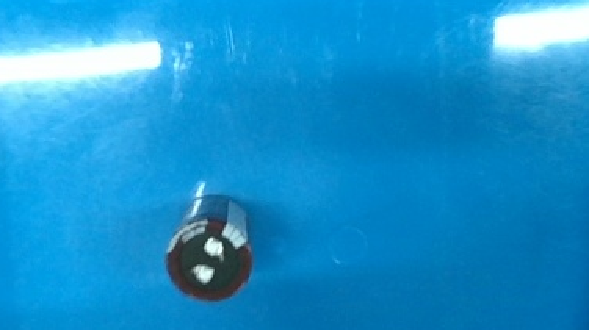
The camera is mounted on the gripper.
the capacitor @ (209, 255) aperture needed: 28 millimeters
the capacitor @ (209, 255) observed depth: 207 millimeters
